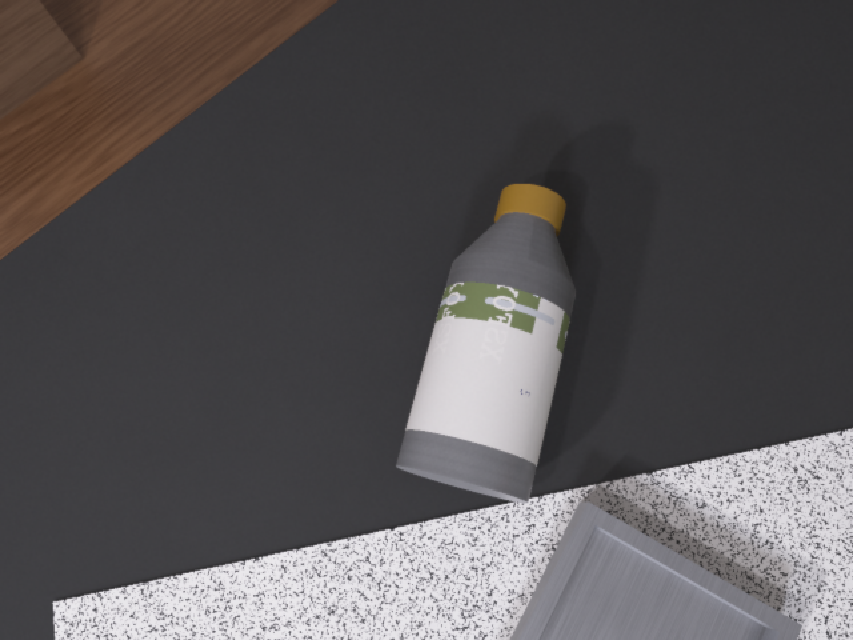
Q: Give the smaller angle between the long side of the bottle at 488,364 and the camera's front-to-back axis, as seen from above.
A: 16 deg
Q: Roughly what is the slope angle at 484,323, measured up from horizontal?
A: 16 deg
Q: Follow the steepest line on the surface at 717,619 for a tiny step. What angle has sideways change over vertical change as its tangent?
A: 90 deg
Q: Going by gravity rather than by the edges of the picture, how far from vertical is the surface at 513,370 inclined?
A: 74 deg
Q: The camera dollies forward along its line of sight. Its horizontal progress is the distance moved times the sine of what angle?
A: 15 deg
